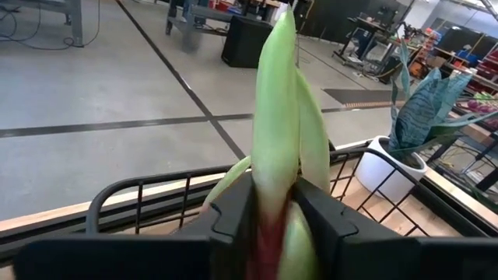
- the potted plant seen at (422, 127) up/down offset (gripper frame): Down 2.0 inches
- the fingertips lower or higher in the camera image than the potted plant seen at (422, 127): Lower
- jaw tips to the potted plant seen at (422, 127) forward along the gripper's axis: 10.3 inches
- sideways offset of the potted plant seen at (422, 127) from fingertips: Right 9.7 inches
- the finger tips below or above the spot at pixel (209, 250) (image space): Above
